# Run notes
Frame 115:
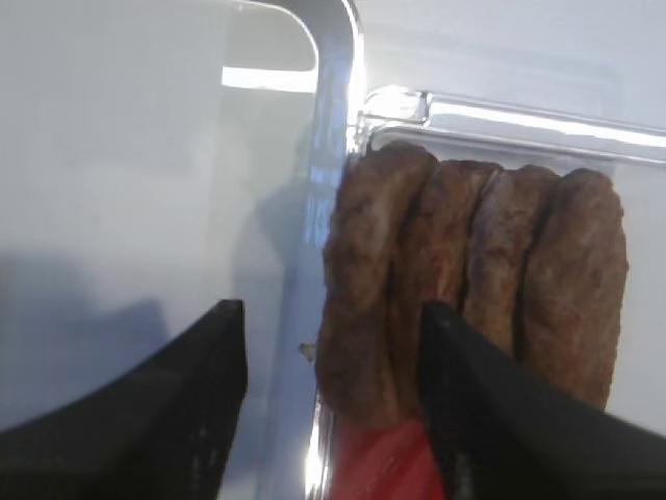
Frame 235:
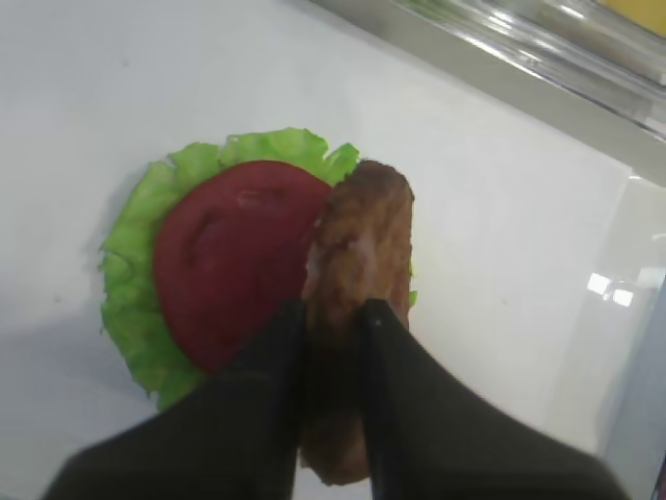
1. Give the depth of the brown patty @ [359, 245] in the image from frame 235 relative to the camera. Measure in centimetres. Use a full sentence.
The depth of the brown patty @ [359, 245] in the image from frame 235 is 11.8 centimetres.
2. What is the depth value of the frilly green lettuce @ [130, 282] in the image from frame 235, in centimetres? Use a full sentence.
Measured from the camera, the frilly green lettuce @ [130, 282] in the image from frame 235 is 18.4 centimetres away.
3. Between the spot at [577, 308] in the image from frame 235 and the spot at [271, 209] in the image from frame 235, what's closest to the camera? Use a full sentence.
For the spot at [577, 308] in the image from frame 235 versus the spot at [271, 209] in the image from frame 235, closer to the camera is the spot at [271, 209] in the image from frame 235.
